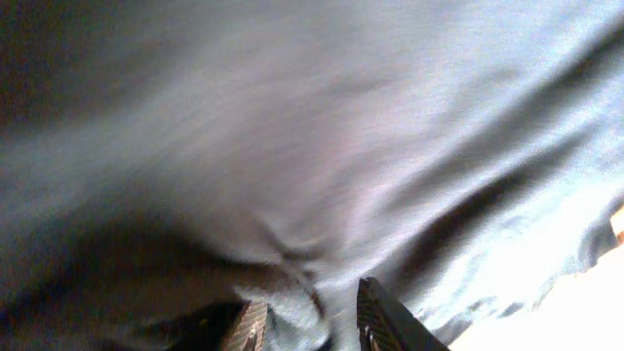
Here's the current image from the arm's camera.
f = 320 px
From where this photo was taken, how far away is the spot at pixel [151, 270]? 0.080 meters
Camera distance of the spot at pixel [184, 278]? 0.084 meters
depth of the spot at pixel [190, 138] 0.063 meters
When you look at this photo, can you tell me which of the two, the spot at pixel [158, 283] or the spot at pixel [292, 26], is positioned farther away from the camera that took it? the spot at pixel [158, 283]
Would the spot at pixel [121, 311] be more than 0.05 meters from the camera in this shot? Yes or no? yes
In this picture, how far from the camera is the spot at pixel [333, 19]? 0.064 meters
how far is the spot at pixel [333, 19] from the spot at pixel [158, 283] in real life 0.076 meters
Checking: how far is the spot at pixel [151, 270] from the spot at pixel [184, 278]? 0.009 meters
